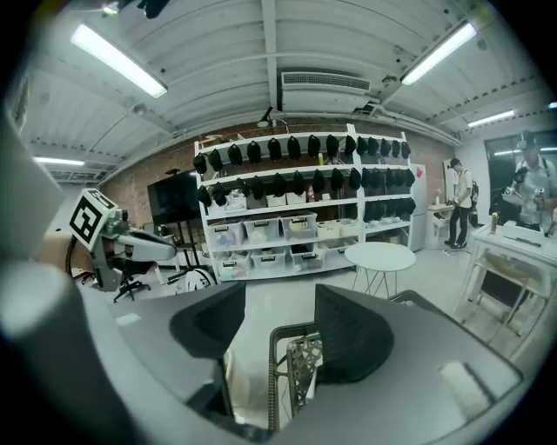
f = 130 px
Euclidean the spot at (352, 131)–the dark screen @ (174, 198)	2.57 metres
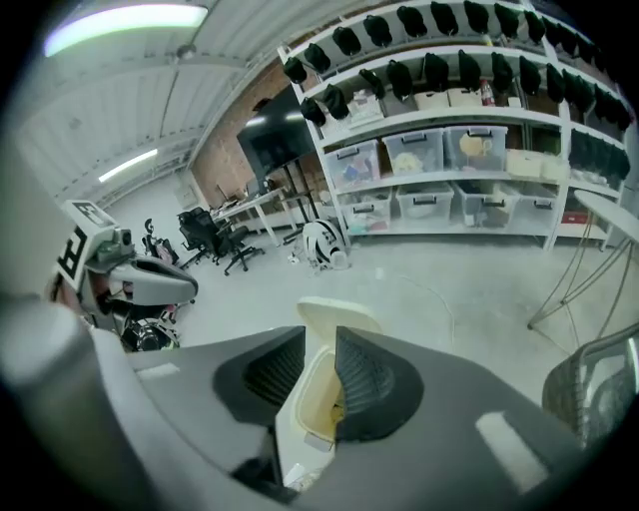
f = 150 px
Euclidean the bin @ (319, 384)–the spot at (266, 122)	2.12 metres
